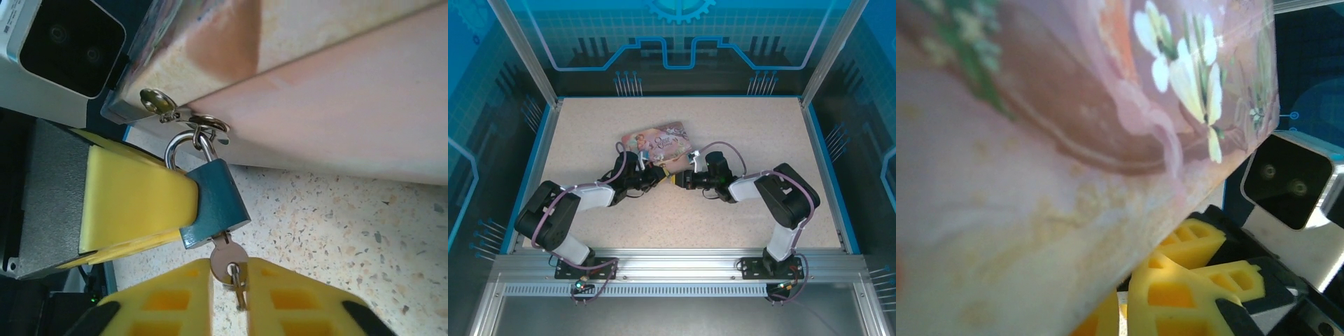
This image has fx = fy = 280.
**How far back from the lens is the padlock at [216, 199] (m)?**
0.093 metres

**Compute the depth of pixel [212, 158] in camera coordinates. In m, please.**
0.101 metres

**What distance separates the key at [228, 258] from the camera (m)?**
0.091 metres

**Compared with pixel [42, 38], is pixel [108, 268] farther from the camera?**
Yes

